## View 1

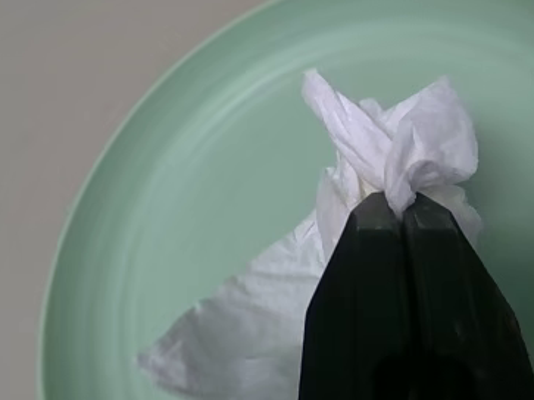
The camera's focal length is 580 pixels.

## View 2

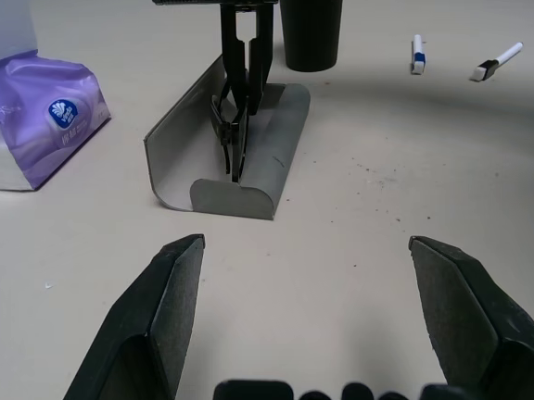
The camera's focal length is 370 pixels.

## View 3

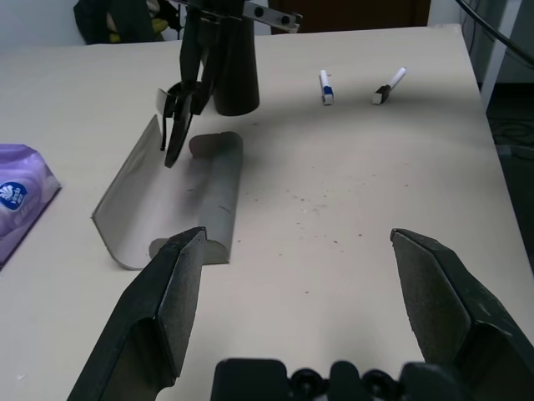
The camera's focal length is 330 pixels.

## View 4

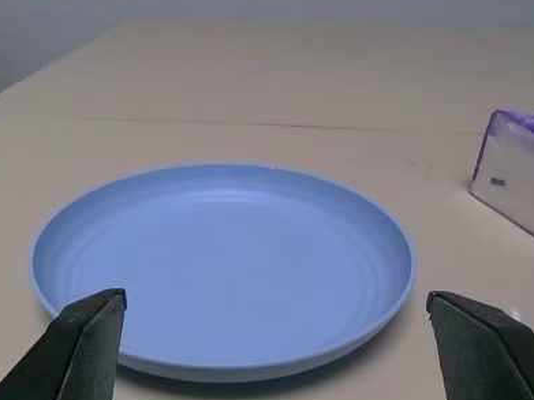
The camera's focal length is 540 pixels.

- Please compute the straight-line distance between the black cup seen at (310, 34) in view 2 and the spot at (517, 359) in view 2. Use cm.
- Approx. 36.9 cm.
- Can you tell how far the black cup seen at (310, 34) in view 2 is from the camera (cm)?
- Approx. 37.6 cm.
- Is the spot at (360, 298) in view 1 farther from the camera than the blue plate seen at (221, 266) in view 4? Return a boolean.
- False
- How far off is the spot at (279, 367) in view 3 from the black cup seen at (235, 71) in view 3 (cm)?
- Approx. 36.7 cm.
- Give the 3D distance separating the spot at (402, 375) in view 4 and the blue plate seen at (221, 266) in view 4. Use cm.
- Approx. 10.6 cm.
